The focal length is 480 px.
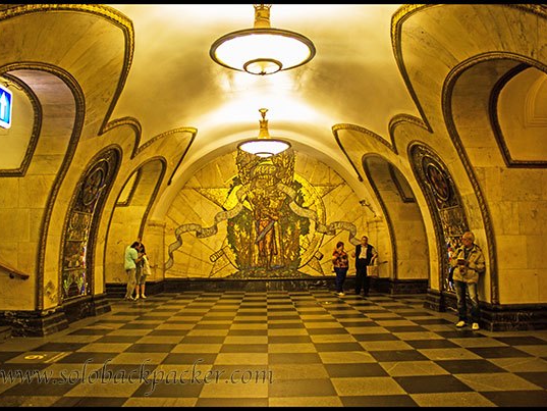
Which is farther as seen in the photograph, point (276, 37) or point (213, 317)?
point (213, 317)

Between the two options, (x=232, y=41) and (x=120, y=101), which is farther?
(x=120, y=101)

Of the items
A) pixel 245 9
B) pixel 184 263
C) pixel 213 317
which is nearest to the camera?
pixel 245 9

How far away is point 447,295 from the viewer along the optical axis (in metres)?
8.40

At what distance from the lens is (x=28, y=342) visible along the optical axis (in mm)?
5938

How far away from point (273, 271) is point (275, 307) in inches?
151

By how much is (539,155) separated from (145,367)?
5.84m

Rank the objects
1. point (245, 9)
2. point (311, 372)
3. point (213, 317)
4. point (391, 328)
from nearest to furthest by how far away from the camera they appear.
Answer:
point (311, 372) → point (245, 9) → point (391, 328) → point (213, 317)

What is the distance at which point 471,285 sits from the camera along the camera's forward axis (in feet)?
22.1

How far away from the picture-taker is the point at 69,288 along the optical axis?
7529 mm

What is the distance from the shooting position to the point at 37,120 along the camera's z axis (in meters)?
6.42

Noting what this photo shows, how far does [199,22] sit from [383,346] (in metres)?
4.41

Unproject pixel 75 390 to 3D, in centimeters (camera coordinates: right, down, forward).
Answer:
(-161, 150, 388)

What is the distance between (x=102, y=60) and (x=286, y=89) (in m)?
3.85

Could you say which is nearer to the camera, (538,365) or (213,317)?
(538,365)

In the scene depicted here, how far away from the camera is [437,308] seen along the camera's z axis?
8534 millimetres

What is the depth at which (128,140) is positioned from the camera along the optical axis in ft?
26.8

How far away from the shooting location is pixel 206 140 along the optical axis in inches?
448

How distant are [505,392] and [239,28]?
16.4 feet

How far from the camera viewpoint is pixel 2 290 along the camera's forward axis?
253 inches

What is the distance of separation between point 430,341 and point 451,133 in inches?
114

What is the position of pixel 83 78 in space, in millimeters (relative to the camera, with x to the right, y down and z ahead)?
(-2301, -1538, 5750)

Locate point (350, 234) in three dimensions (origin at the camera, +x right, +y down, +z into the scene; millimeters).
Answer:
(2123, 783, 13251)
